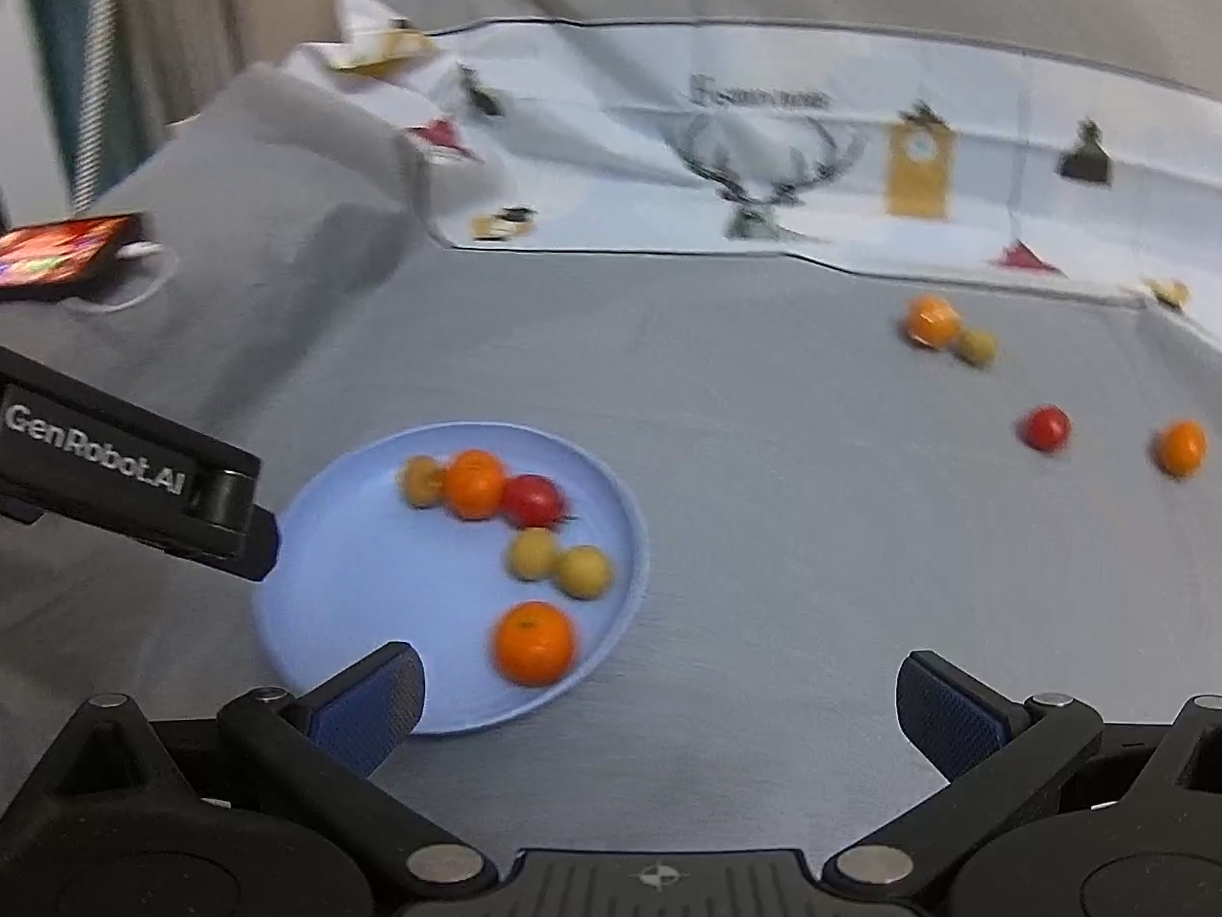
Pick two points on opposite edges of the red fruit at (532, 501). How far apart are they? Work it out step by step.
Real span ≈ 3.4 cm
Endpoints: (501, 501), (565, 501)
Apparent span = 565 - 501 = 64 px
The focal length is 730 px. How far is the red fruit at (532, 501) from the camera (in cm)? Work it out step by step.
Distance from the camera = focal length * real span / apparent span = 730 * 3.4 / 64 = 38.8 cm
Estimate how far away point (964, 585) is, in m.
0.355
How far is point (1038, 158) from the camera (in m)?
0.571
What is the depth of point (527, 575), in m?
0.350
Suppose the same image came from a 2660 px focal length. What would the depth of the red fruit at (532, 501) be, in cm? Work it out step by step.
Distance from the camera = focal length * real span / apparent span = 2660 * 3.4 / 64 = 141.3 cm
